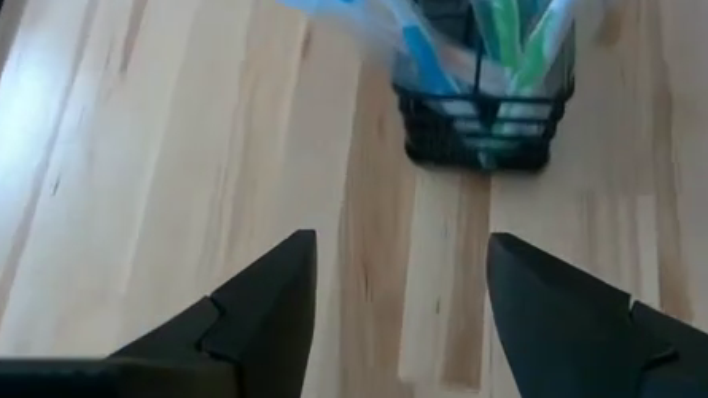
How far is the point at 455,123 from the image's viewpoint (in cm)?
25.6

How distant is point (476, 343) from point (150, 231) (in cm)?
21.7

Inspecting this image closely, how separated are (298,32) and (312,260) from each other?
291mm

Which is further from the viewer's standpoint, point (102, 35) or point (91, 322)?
point (102, 35)

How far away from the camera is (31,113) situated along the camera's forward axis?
390mm

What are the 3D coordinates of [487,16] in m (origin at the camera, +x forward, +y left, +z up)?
(0.217, -0.057, 0.078)

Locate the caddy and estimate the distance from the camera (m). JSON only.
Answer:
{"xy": [487, 80], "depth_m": 0.227}

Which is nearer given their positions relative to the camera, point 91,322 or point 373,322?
point 373,322

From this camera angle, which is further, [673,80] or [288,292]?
[673,80]

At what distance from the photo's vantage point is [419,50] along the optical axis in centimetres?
21.0

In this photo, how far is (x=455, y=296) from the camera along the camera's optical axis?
0.951ft

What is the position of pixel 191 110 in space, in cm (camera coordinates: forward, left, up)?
(36.1, 11.4, 6.2)

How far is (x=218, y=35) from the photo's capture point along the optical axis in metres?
0.37

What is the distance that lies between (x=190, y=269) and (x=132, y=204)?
66mm

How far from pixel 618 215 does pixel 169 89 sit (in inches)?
12.00

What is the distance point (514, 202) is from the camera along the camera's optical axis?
0.30 m

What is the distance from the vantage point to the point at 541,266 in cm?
8.7

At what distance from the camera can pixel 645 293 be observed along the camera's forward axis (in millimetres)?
269
